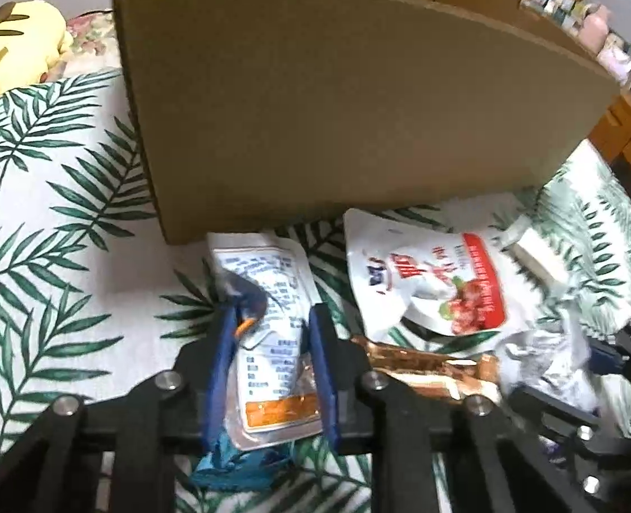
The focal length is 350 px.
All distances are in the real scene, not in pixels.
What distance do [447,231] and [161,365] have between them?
174 mm

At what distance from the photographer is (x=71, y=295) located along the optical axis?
0.438 feet

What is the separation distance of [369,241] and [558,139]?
163 millimetres

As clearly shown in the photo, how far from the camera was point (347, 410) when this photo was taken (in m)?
0.076

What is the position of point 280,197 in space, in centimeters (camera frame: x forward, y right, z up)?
(15.4, -1.5, 2.6)

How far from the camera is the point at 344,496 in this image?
0.120 meters

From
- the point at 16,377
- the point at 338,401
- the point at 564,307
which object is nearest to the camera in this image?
the point at 338,401

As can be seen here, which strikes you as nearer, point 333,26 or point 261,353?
point 333,26

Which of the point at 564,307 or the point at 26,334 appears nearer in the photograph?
the point at 26,334

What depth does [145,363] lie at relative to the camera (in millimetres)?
130

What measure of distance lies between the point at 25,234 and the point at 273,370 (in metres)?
0.154

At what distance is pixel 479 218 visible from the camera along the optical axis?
217 millimetres

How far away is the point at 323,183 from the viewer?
0.153m

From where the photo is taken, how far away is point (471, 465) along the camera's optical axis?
2.30 inches

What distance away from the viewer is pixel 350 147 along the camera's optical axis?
13.6 centimetres

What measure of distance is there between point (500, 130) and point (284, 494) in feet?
0.655

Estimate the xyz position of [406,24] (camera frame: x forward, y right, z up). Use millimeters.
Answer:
(86, 30, 70)
